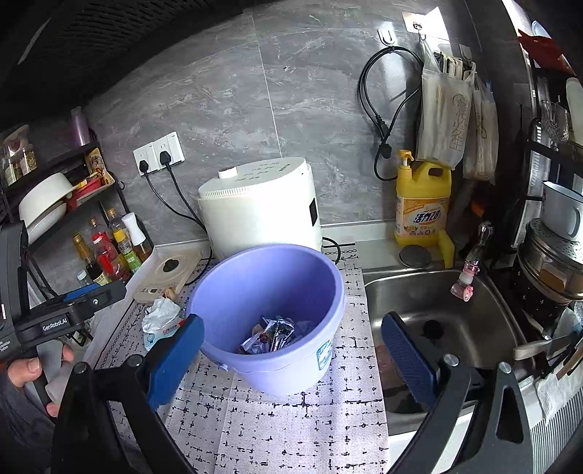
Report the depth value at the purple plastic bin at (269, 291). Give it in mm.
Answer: About 369 mm from the camera.
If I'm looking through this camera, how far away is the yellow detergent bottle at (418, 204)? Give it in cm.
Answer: Approximately 44.7 cm.
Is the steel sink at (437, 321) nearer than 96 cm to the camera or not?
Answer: Yes
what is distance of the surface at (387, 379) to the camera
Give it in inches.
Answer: That's 15.7 in.
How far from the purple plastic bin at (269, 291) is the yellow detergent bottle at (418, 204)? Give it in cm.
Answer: 38.0 cm
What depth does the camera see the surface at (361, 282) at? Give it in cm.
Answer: Close to 46.7 cm.
